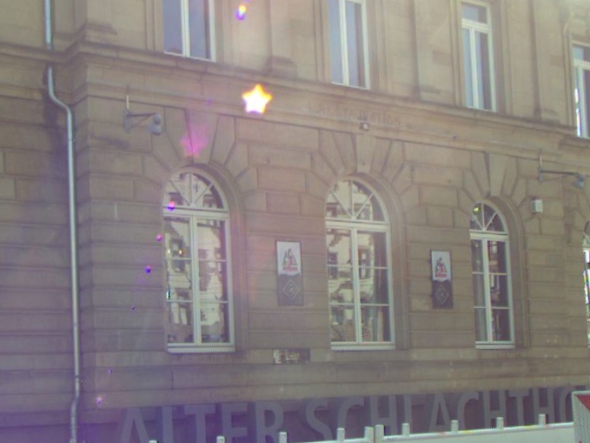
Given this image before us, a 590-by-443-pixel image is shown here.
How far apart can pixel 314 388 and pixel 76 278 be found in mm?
4352

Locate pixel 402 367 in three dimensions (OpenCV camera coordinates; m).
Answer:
(1.80, 2.41, 15.27)

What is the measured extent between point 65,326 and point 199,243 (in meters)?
2.53

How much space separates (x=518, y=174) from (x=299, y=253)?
5588 millimetres

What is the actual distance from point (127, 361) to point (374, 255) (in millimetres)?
5871

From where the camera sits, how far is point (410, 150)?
53.0ft

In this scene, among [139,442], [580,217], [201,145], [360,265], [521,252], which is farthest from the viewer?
[580,217]

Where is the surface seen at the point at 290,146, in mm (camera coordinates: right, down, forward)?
(-115, -1146, 14431)

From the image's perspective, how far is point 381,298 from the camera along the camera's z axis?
51.1ft

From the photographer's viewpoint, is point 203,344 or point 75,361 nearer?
point 75,361

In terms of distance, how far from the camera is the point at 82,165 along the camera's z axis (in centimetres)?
1222

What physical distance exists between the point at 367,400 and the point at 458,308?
122 inches

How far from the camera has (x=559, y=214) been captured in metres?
18.4

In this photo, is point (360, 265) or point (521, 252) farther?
point (521, 252)

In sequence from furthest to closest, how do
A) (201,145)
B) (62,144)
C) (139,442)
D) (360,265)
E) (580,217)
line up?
(580,217) > (360,265) > (201,145) > (62,144) > (139,442)

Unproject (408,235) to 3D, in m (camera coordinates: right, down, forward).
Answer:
(1.92, 0.27, 15.89)

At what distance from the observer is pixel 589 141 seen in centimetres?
2015

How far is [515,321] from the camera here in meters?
17.7

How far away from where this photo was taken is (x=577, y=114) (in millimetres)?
20281

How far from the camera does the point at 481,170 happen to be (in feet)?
56.5

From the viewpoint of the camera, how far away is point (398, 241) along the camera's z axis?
52.2 ft

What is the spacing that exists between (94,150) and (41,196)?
1.00 metres
